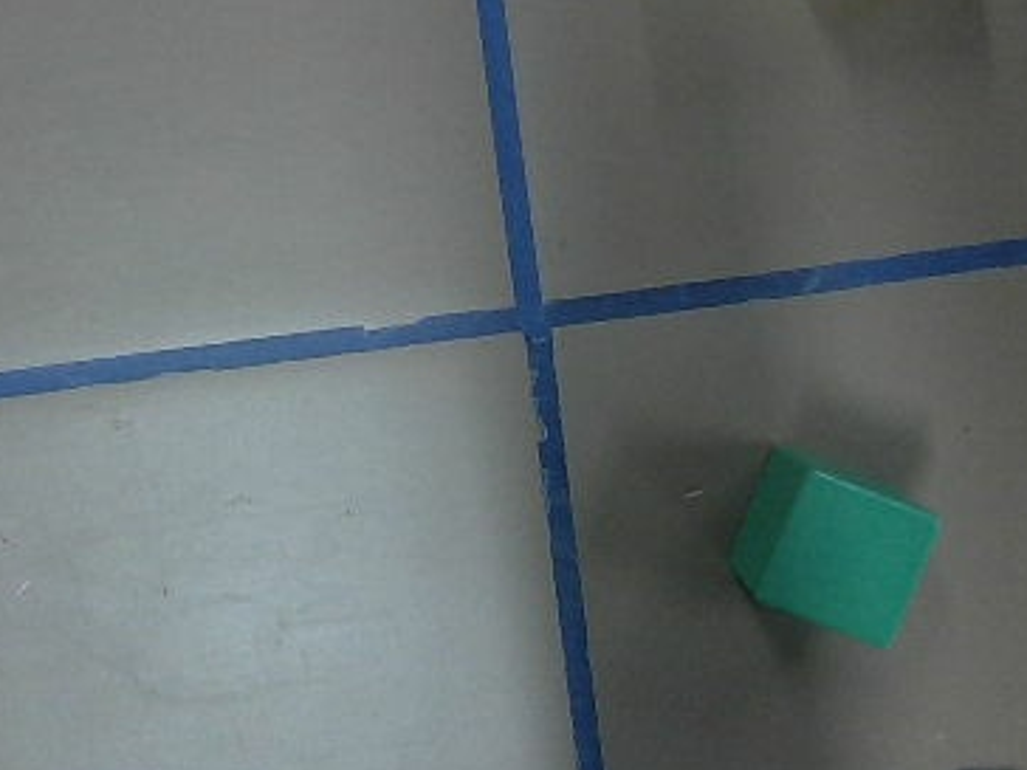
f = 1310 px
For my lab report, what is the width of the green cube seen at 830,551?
Approx. 6.2 cm
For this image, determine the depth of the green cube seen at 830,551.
Approx. 44.9 cm
